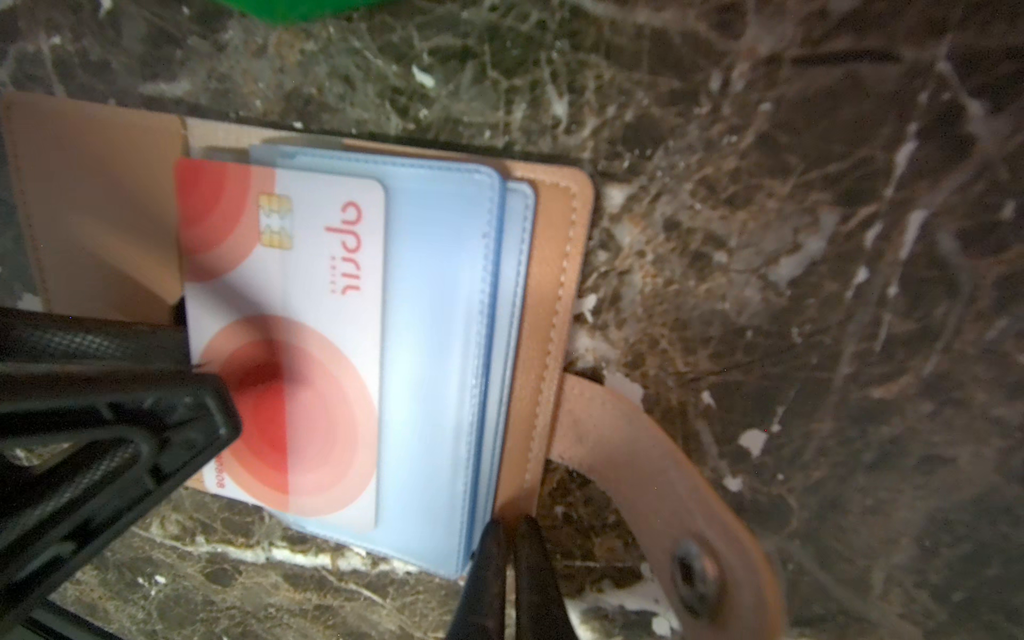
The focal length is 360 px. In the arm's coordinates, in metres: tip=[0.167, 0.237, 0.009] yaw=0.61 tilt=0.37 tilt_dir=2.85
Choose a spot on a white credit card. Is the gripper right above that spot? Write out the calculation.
White credit card: pixel (311, 310)
Spot straight below the gripper: (509, 534)
Gap right in the image ≈ -0.044 m
Gap up in the image ≈ 0.056 m
Image right, in the arm's axes = (cos(yaw), sin(yaw)) = (cos(0.61), sin(0.61)) = (0.820, 0.573)
Image up, in the arm's axes = (-sin(yaw), cos(yaw)) = (-0.573, 0.820)
Move = gap right × image right + gap up × image up = -0.044 × (0.820, 0.573) + 0.056 × (-0.573, 0.820) = (-0.068, 0.021) m
Goal = tip + move = (0.167, 0.237) + (-0.068, 0.021) = (0.099, 0.258) m
Distance to move = √((-0.068)² + 0.021²) = 0.071 m
Lined up (within 0.02 m)? 0.071 ≥ 0.02, so no
